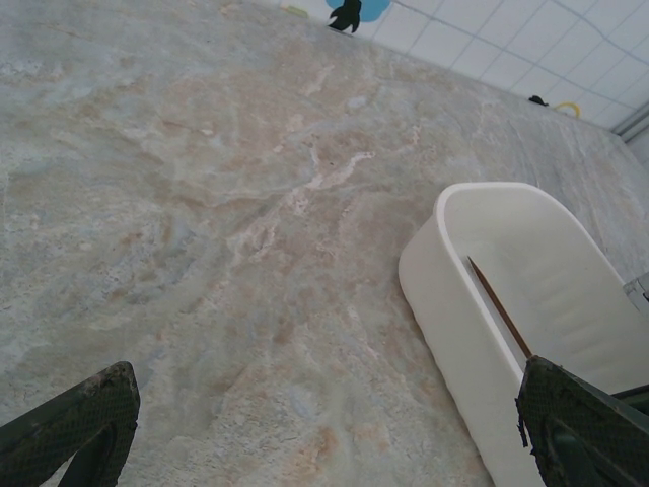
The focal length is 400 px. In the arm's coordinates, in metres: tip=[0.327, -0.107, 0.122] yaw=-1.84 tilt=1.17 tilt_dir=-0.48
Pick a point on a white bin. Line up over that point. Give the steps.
White bin: pixel (558, 286)
Where the gripper would land: (216, 455)
Offset right in the picture ≈ 0.256 m
Offset up in the picture ≈ 0.138 m
Picture right, in the arm's axes = (cos(yaw), sin(yaw)) = (cos(-1.84), sin(-1.84)) = (-0.266, -0.964)
Picture up, in the arm's axes = (-sin(yaw), cos(yaw)) = (0.964, -0.266)
Move = offset right · picture right + offset up · picture up = 0.256 · (-0.266, -0.964) + 0.138 · (0.964, -0.266) = (0.065, -0.283) m
New position = tip + move = (0.327, -0.107) + (0.065, -0.283) = (0.392, -0.390) m
Length of the move = √(0.065² + (-0.283)²) = 0.290 m
Lined up to begin with (within 0.02 m)? 0.290 ≥ 0.02, so no
